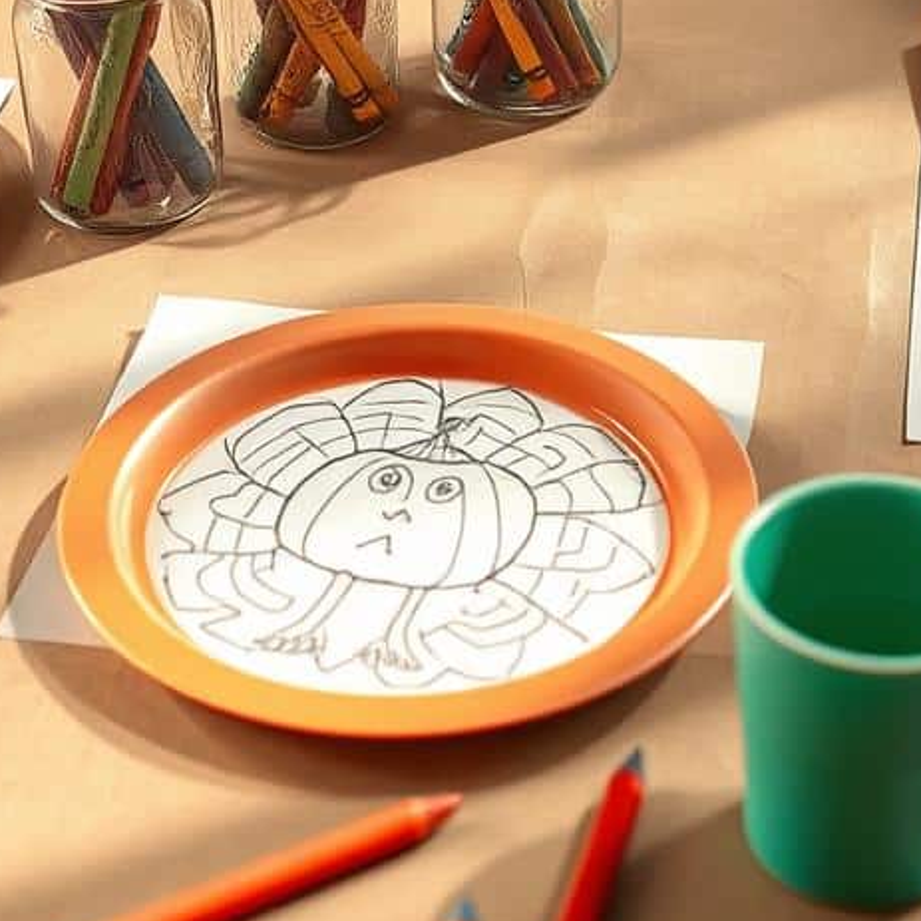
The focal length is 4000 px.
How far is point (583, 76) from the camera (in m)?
1.490
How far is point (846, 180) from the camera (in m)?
1.445
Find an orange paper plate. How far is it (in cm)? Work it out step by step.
Pixel: (406, 520)
Opposite edges: (58, 538), (754, 500)
Span in the image = √((754 - 58)² + (538 - 500)²) = 697 px
True span ≈ 22.5 cm
Distance = focal length · true span / span in the image = 4000 · 22.5 / 697 = 129.1 cm
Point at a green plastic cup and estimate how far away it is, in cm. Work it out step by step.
Pixel: (870, 683)
Opposite edges: (854, 902), (884, 478)
Span in the image = √((884 - 854)² + (902 - 478)²) = 425 px
True span ≈ 12.3 cm
Distance = focal length · true span / span in the image = 4000 · 12.3 / 425 = 115.8 cm
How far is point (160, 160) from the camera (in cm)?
143.0
